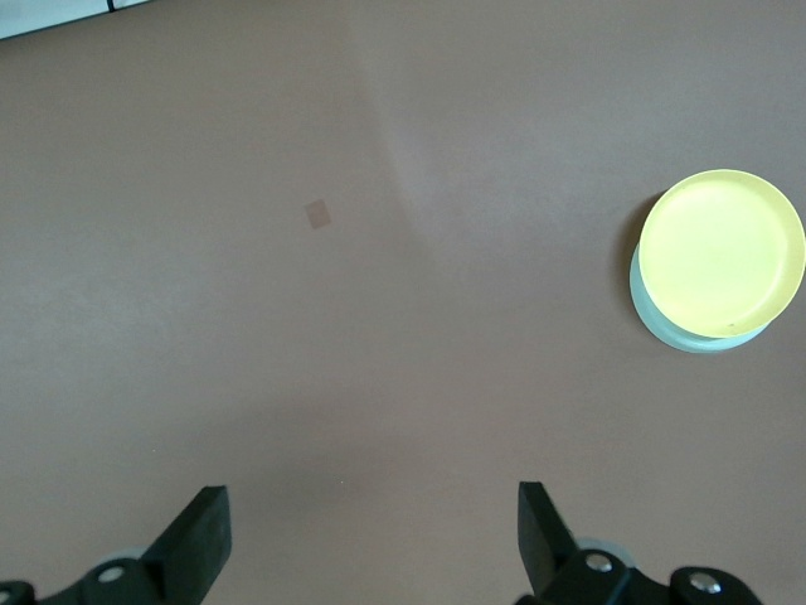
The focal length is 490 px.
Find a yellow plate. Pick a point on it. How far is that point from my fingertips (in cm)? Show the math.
Where the fingertips would meet: pixel (376, 492), depth: about 16.4 cm
Yellow plate: pixel (723, 242), depth: about 54.0 cm
Ahead = object depth - fingertip depth = 54.0 - 16.4 = 37.6 cm
Right of the fingertips: about 36.3 cm
Down from the fingertips: about -13.5 cm
Total distance = sqrt(ahead^2 + right^2 + down^2) = sqrt(37.6^2 + 36.3^2 + (-13.5)^2) = 54.0 cm
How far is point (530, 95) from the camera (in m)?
0.559
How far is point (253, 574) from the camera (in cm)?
58.9
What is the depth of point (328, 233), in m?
0.568
